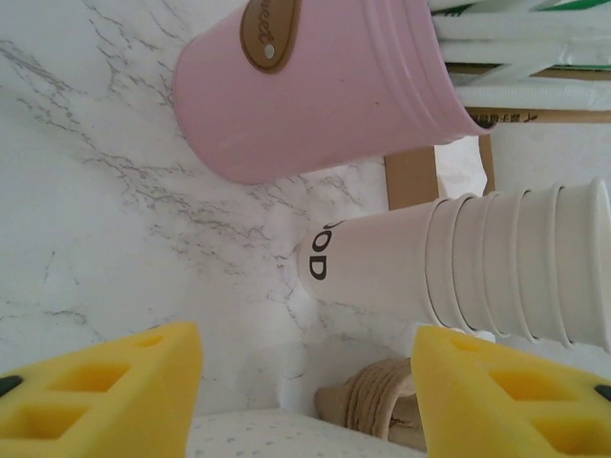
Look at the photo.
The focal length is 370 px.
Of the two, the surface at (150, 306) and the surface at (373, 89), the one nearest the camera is the surface at (373, 89).
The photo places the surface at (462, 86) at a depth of 5.4 in.
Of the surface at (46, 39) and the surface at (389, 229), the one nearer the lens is the surface at (46, 39).
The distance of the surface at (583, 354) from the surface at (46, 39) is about 32.6 in.
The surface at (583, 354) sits 25.3 in from the camera.
